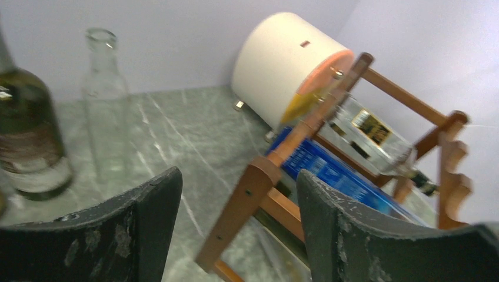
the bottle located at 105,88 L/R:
Left.
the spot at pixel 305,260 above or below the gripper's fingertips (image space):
Below.
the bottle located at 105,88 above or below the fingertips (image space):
Above.
